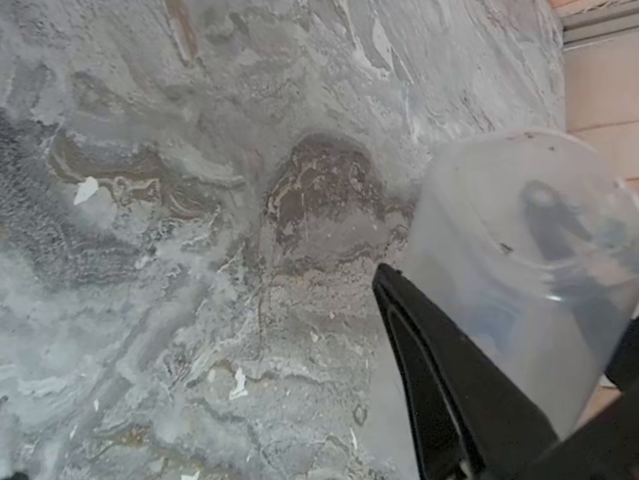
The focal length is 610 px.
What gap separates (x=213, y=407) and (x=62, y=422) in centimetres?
7.4

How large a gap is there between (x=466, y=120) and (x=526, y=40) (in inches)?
7.75

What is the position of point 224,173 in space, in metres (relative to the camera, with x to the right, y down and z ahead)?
(-0.047, -0.032, 0.306)

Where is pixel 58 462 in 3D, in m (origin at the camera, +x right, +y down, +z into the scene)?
(-0.096, 0.074, 0.241)

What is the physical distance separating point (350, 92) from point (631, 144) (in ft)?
1.767

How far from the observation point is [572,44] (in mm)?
821

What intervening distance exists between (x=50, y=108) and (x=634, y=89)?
75.5cm

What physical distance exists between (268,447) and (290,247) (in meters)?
0.095

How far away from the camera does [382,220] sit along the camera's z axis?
416 mm

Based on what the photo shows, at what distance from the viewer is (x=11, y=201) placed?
0.227 metres

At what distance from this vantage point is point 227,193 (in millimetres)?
307

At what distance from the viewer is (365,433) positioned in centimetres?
39.1

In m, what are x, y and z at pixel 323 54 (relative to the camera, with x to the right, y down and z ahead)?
(0.002, -0.109, 0.371)

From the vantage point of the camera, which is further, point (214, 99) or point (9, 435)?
point (214, 99)

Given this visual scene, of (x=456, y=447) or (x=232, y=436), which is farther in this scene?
(x=232, y=436)

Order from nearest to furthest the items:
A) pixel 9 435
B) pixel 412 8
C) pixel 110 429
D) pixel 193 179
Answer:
pixel 9 435
pixel 110 429
pixel 193 179
pixel 412 8

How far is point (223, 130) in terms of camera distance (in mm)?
306

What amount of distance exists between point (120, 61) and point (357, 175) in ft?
0.581

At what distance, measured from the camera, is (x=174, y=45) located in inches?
11.14

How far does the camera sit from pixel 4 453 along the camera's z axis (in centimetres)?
22.6

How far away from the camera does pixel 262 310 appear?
32.5 cm

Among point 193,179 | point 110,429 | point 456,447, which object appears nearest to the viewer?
point 456,447

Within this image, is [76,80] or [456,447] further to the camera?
[76,80]
